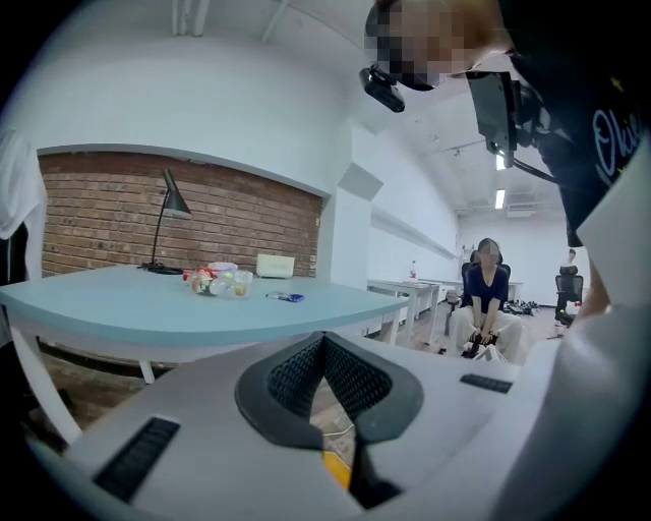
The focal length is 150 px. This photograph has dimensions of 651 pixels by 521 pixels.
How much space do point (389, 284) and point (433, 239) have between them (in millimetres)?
2011

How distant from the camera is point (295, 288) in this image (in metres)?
0.61

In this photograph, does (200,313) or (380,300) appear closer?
(200,313)

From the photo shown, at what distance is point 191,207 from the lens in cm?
71.7

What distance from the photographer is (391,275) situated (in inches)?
73.03

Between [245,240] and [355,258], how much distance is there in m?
0.81

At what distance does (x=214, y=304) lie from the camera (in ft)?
0.94

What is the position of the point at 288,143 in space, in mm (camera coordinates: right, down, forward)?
(-243, -788, 918)

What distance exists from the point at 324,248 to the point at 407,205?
4.919 feet

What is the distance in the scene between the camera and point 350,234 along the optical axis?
1170mm

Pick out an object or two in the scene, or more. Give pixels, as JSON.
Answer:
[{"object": "table", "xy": [153, 311]}, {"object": "black desk lamp", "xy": [168, 193]}]

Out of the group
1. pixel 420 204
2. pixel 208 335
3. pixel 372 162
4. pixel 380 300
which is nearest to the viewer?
pixel 208 335

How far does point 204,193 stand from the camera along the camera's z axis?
756mm

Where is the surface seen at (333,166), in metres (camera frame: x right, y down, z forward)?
(0.080, -0.736, 1.144)

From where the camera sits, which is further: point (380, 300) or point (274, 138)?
point (274, 138)

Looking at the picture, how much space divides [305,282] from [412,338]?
1.75 m

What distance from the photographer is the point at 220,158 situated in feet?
2.26

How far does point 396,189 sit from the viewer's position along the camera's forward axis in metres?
1.74
